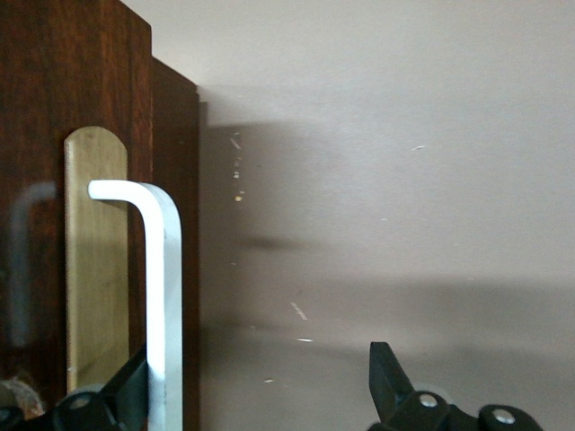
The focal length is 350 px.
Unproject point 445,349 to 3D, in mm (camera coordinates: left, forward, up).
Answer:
(-109, 244, -92)

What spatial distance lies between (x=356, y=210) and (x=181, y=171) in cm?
13.2

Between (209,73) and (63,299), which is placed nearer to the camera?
(63,299)

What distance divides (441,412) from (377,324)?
16.1cm

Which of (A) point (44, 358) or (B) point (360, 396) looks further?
(B) point (360, 396)

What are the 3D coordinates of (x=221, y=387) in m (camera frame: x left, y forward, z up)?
(0.058, 0.293, -0.142)

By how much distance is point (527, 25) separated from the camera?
222 millimetres

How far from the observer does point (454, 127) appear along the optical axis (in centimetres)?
23.6

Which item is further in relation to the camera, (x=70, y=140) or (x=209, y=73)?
(x=209, y=73)

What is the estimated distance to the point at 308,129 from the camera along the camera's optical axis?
0.263m

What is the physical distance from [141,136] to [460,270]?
215 mm

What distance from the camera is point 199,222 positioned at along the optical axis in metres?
0.282

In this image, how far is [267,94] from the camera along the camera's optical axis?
0.270m

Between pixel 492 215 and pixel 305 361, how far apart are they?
17.3cm

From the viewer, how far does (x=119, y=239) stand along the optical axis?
15.3 centimetres

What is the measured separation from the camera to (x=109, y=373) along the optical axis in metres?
0.149

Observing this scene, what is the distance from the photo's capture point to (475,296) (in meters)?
0.237

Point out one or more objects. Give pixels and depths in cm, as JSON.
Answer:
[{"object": "handle", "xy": [164, 296], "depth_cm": 12.7}]
